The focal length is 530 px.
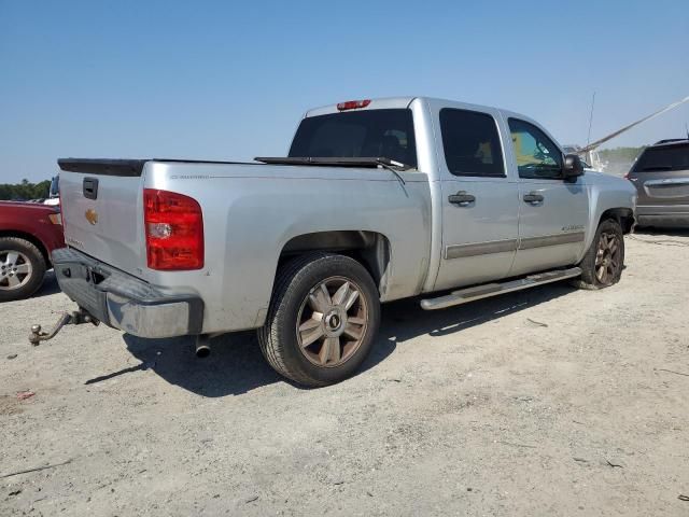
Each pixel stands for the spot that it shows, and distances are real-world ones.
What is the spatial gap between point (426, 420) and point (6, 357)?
10.7ft

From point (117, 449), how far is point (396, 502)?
4.76ft

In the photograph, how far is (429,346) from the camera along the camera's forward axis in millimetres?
4148

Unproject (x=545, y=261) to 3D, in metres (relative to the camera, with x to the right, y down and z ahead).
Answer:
(1.93, 0.03, 5.04)

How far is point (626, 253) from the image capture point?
8.37 metres

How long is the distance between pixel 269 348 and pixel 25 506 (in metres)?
1.40

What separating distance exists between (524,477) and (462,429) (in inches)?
19.4

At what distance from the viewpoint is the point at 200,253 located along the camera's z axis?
2723mm

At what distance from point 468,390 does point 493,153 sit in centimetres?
211

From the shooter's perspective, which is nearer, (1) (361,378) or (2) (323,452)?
(2) (323,452)

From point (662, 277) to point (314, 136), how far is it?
4.73m

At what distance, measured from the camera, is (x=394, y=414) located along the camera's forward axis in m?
3.02

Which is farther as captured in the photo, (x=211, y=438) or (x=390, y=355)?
(x=390, y=355)

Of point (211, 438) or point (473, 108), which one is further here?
point (473, 108)

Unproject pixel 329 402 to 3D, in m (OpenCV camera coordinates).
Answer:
(-0.09, 0.87, 3.19)

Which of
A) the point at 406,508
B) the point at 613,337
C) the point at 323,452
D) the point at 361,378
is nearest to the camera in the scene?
the point at 406,508

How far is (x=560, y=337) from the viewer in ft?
14.2

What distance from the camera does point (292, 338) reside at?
314cm

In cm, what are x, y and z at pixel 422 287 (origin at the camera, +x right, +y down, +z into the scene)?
(59, 22, 398)

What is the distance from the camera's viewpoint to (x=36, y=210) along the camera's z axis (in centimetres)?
595

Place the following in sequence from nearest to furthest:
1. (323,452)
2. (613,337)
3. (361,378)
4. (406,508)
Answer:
(406,508) < (323,452) < (361,378) < (613,337)

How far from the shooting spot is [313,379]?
329cm

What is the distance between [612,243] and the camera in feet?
19.8
